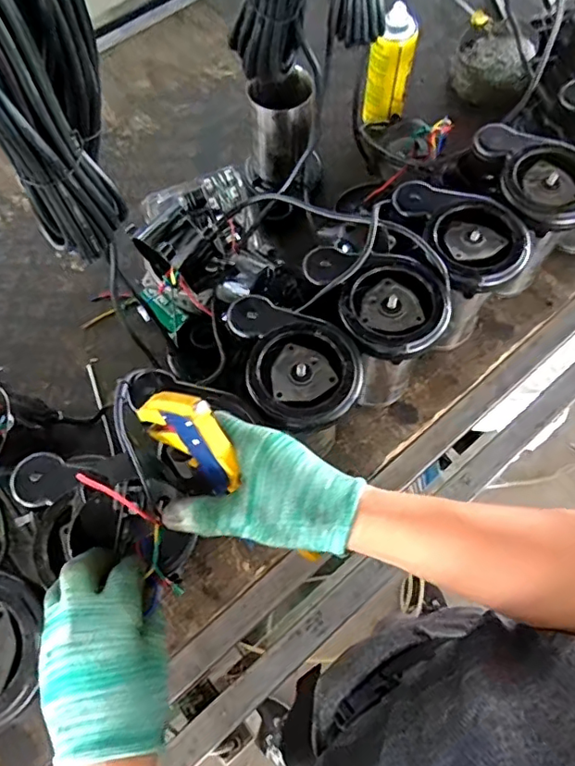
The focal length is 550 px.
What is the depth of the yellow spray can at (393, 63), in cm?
83.9
